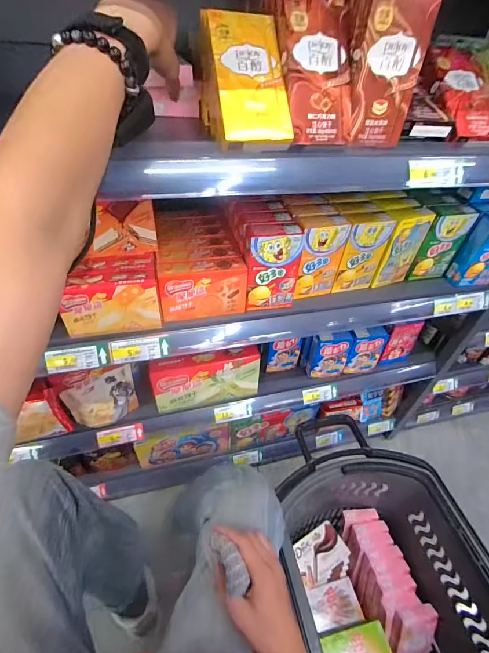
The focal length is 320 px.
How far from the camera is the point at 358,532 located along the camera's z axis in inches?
29.94

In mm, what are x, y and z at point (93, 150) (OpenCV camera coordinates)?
(-113, -132, 242)

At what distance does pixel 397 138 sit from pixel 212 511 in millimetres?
634

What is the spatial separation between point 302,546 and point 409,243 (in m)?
0.708

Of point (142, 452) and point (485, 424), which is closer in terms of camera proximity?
point (142, 452)

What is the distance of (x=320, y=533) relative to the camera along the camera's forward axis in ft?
2.535

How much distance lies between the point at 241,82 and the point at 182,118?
0.557 feet

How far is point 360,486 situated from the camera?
0.740 meters

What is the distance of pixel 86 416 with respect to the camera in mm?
677

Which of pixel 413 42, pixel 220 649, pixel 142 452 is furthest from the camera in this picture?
pixel 142 452

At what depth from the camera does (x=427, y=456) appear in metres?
1.219

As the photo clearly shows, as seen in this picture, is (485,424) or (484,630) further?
(485,424)

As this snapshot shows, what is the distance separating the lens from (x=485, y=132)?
473 millimetres

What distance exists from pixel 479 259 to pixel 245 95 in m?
0.574

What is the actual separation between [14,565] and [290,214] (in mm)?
691

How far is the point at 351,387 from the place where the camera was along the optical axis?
0.999m

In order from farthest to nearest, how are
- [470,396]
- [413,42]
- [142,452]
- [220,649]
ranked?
[470,396] → [142,452] → [220,649] → [413,42]

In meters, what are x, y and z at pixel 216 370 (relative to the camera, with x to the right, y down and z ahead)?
(-0.059, 0.093, 0.687)

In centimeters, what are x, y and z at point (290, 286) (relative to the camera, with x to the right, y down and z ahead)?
(8.3, -7.1, 57.8)

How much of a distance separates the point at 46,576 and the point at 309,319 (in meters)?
0.634

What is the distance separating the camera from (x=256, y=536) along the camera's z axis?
0.456 meters

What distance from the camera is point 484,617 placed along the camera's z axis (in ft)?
1.869

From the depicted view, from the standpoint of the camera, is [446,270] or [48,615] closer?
[48,615]
